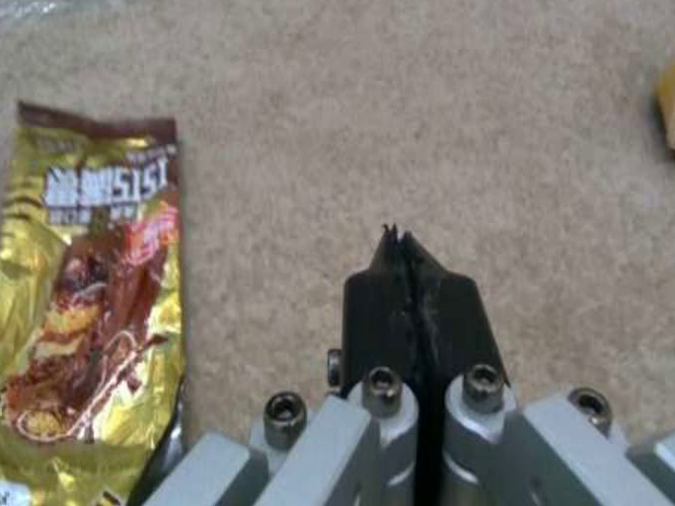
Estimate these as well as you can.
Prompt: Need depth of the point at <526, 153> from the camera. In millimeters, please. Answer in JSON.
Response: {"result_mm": 274}

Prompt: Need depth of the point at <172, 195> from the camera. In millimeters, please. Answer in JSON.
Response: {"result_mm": 238}

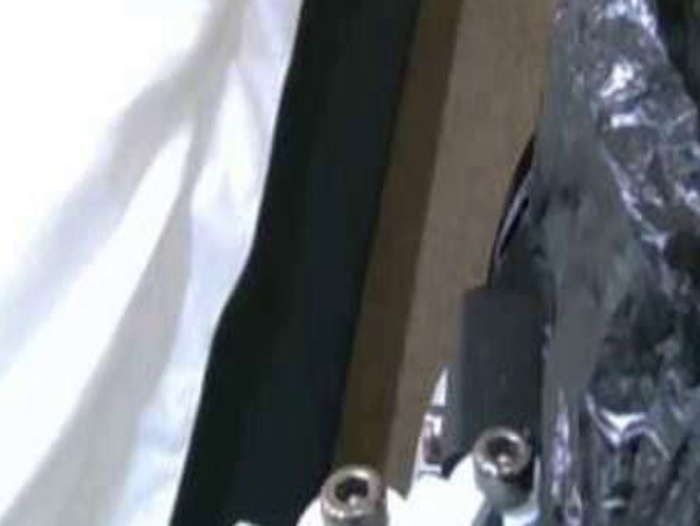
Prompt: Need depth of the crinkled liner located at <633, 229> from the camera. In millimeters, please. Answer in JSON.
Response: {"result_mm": 82}

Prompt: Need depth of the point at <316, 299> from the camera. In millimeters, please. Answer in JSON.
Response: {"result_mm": 406}

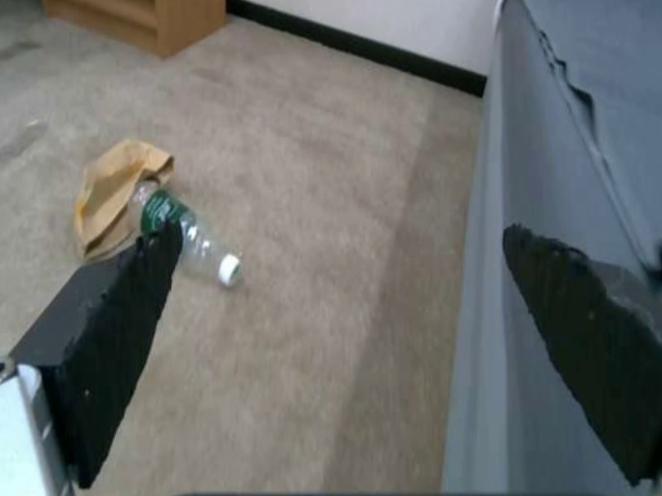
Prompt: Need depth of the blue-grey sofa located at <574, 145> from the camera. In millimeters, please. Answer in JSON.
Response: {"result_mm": 269}

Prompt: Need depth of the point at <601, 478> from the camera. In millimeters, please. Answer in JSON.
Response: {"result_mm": 141}

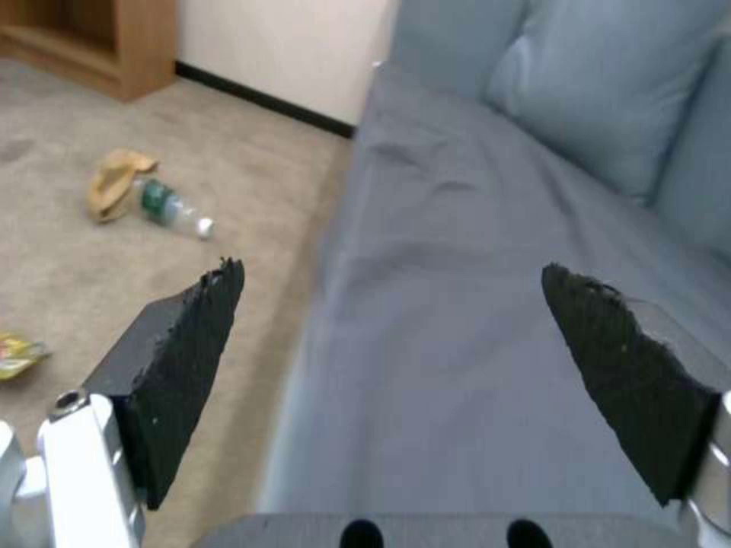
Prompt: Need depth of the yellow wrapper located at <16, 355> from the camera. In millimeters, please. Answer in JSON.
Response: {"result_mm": 495}

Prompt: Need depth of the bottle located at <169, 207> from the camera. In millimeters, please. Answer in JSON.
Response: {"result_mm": 802}

